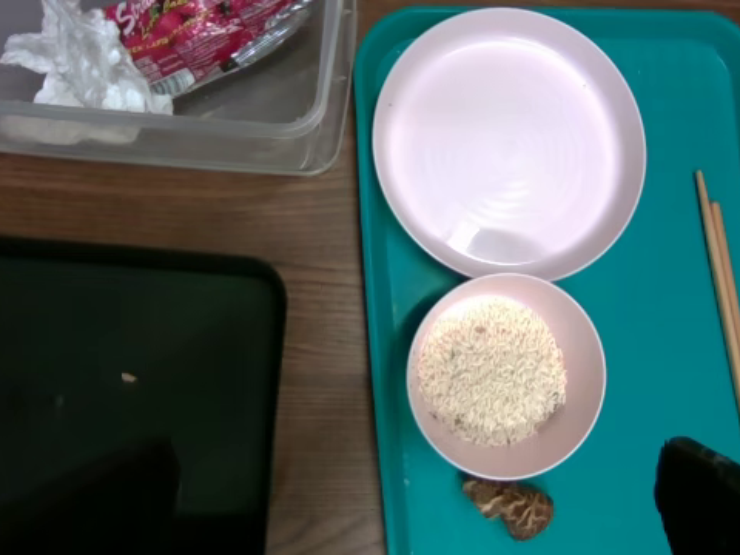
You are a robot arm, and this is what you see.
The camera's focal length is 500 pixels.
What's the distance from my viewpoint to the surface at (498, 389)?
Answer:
31.6 centimeters
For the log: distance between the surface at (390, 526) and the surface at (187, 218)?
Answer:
23.4 centimeters
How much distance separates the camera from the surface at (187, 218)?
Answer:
33.1 centimeters
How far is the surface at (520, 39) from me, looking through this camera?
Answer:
33.9 centimeters
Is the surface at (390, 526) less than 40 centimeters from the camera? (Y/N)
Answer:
Y
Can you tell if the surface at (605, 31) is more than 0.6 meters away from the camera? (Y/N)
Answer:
N
